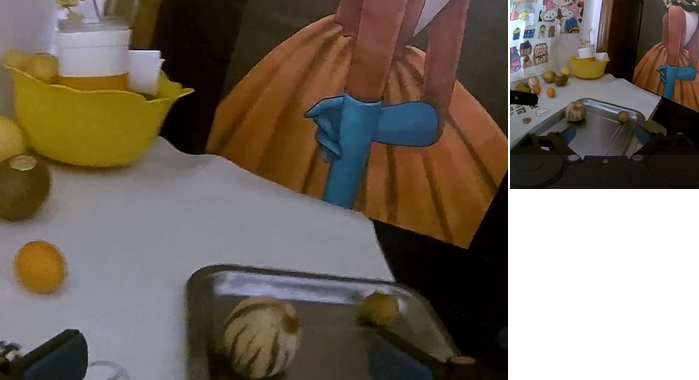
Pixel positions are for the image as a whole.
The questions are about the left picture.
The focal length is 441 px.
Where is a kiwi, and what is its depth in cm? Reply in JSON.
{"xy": [16, 188], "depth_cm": 31.8}
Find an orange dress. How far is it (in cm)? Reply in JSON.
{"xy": [394, 96], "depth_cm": 74.3}
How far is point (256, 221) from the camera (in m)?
0.467
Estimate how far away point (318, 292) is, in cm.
35.0
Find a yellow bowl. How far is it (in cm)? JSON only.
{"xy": [89, 120], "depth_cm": 40.3}
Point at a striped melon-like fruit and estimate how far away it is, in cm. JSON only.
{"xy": [261, 336], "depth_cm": 24.6}
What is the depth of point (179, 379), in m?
0.244
